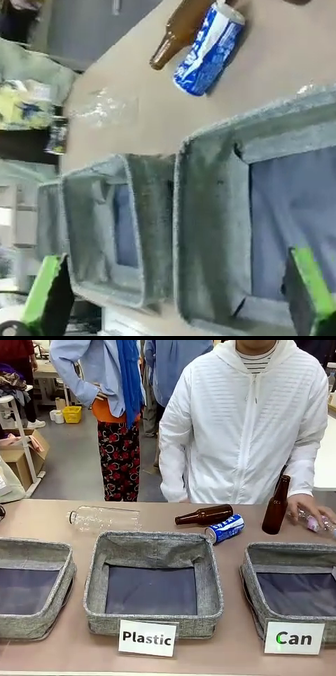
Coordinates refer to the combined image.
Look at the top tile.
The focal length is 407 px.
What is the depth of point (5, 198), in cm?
223.1
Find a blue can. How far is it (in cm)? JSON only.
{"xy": [209, 49], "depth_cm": 52.4}
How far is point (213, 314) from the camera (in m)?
0.447
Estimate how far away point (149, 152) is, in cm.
72.1
